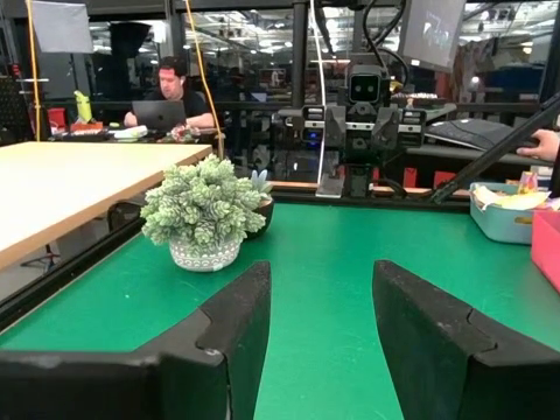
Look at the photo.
[request] Please tell me the depth of the spot at pixel (141, 236) as seen from the camera. In cm, please. Use a full sentence.
[reply] The distance between the lens and the spot at pixel (141, 236) is 60.4 centimeters.
[request] am i right that the spot at pixel (208, 36) is further from camera than the spot at pixel (412, 400)
Answer yes or no.
[reply] Yes
[request] Which is nearer in depth, the spot at pixel (348, 219) or the spot at pixel (7, 26)? Use a full sentence.
[reply] Of the spot at pixel (348, 219) and the spot at pixel (7, 26), nearest the camera position is the spot at pixel (348, 219).
[request] What is the depth value of the spot at pixel (19, 48)? In cm, please. Use a full sentence.
[reply] The range from the camera to the spot at pixel (19, 48) is 304.8 centimeters.
[request] From the spot at pixel (7, 26), how far is the spot at pixel (208, 36)? In cm, please. Use a full sentence.
[reply] The spot at pixel (7, 26) and the spot at pixel (208, 36) sit about 160.3 centimeters from each other.
[request] Checking: how far is the spot at pixel (127, 205) from the spot at pixel (19, 48)? In cm, please. Use a full sentence.
[reply] Taking depth into account, the spot at pixel (127, 205) and the spot at pixel (19, 48) are 331.0 centimeters apart.
